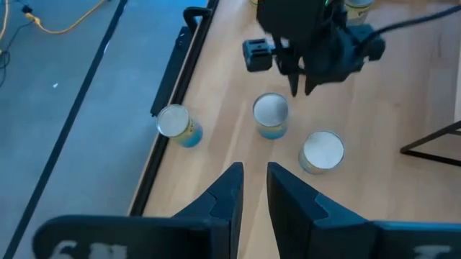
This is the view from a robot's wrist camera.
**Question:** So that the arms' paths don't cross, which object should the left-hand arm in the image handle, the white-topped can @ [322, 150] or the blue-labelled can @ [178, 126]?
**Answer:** The blue-labelled can

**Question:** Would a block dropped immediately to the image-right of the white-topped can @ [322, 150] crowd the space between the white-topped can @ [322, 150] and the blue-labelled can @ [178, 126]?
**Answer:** No

